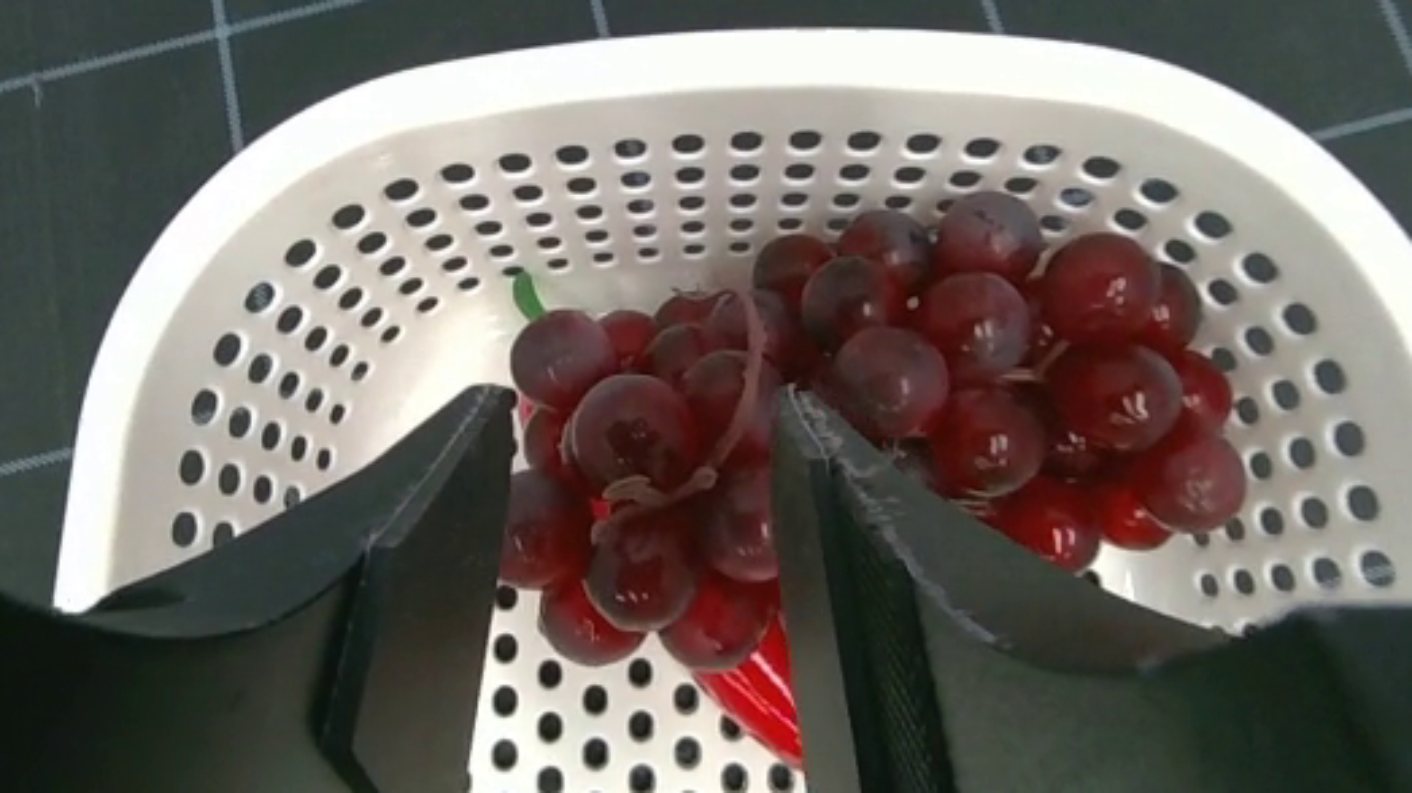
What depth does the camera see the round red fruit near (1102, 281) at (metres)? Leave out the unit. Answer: 0.190
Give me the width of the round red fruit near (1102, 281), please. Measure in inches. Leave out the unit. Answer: 0.8
